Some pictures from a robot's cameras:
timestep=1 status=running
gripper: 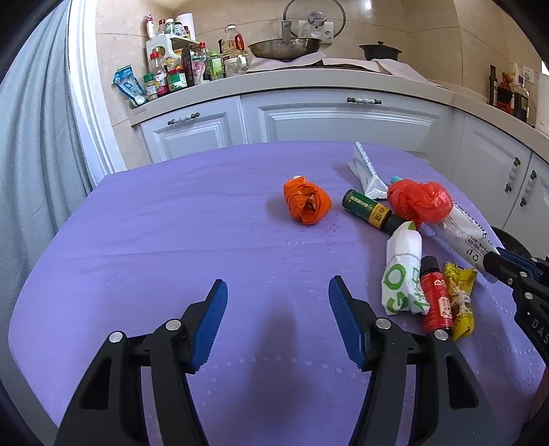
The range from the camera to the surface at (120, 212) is eleven inches.
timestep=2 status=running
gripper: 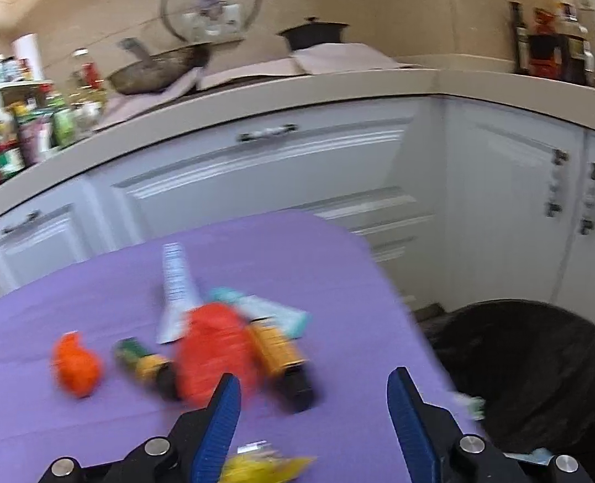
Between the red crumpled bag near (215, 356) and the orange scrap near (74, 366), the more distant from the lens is the orange scrap.
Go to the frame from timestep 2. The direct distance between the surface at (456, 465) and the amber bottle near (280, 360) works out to five inches.
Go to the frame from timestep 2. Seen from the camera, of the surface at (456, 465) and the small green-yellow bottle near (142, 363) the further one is the small green-yellow bottle near (142, 363).
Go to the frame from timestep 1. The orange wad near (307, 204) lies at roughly eight inches from the camera.
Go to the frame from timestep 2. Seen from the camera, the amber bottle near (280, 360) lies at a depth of seven inches.
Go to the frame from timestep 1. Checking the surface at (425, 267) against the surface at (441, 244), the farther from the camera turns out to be the surface at (441, 244).
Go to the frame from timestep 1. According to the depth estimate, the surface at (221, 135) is twenty-five inches from the camera.
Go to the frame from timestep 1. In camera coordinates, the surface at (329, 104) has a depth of twenty-two inches.
